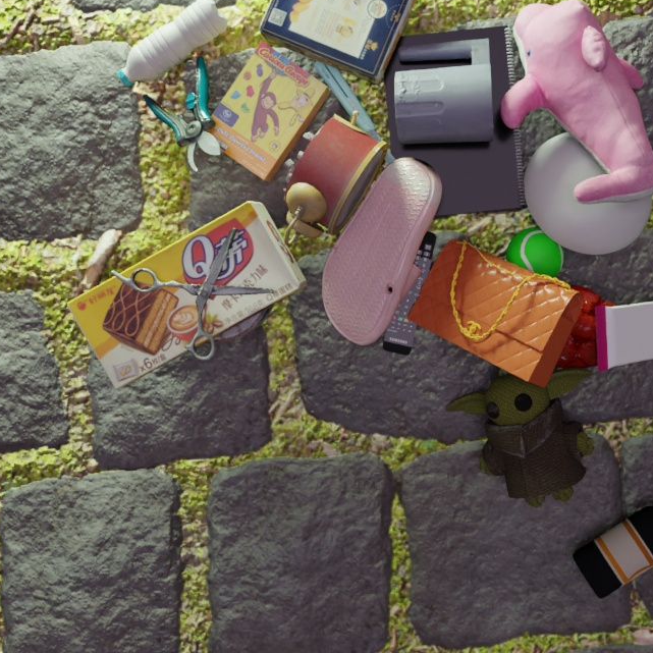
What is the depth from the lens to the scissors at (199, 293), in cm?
97.6
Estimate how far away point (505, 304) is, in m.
0.986
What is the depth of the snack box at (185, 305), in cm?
101.5
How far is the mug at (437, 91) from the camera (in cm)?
102.9
